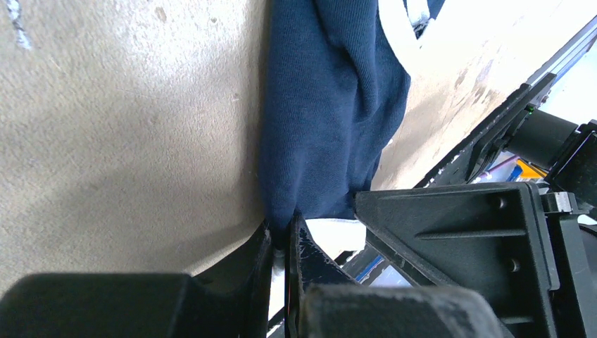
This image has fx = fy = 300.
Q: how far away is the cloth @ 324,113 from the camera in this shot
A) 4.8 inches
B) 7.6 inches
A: A)
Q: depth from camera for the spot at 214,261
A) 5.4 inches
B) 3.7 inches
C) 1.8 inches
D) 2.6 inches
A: A)
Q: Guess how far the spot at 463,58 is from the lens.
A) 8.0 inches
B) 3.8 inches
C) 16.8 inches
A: A)
